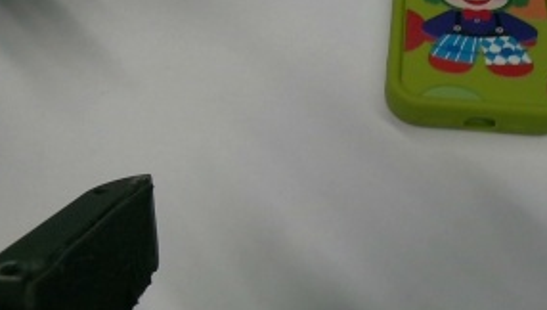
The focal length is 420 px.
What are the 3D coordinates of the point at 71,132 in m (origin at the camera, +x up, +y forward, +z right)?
(0.010, 0.200, -0.092)

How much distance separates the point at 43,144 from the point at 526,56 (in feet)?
0.71

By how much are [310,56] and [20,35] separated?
0.17 m

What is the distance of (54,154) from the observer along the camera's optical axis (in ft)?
0.64

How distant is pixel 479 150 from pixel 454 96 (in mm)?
23

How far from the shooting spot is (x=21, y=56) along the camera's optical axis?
0.23 meters

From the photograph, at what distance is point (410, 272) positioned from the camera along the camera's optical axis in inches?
5.45

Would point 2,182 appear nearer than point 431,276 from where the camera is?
No

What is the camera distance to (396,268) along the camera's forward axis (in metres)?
0.14

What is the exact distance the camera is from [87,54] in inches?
8.88

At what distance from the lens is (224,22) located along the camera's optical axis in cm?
21.9

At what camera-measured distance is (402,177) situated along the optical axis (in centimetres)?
15.7

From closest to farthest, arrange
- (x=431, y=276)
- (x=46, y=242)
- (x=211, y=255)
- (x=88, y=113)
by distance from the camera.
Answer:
(x=46, y=242)
(x=431, y=276)
(x=211, y=255)
(x=88, y=113)

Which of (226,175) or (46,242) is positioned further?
(226,175)

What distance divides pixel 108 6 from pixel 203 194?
139mm

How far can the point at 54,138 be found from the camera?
7.87 inches

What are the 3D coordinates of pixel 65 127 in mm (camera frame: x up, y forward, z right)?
(13, 202, -95)

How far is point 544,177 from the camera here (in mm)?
145

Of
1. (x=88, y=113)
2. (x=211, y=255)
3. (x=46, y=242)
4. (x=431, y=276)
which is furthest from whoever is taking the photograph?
(x=88, y=113)

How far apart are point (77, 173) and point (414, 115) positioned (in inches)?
5.70

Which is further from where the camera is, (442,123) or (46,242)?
(442,123)

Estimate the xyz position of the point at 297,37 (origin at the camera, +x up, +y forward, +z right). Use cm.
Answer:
(5.8, 20.4, 1.2)

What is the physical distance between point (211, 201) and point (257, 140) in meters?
0.03
